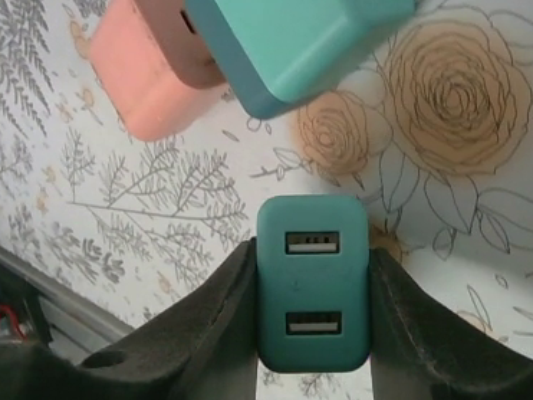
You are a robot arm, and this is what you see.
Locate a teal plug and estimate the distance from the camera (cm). 311,305, 12.6 cm
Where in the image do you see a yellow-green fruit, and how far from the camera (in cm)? I can't spot any yellow-green fruit.
